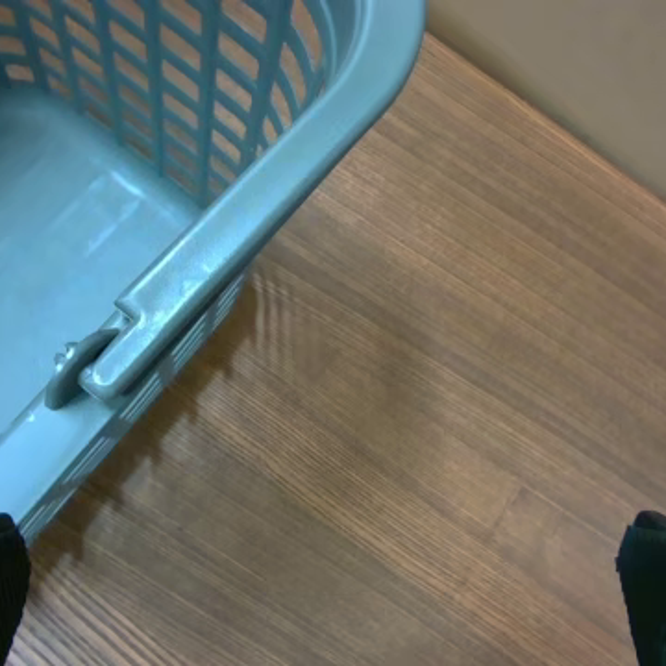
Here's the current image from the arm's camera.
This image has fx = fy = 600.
Teleop check — nudging the hand 71 cm forward, would it still be short of the basket @ (26, 165)? Return a boolean.
False
Tell me which way, left or right, the TCP should go for the basket @ (26, 165).
Left.
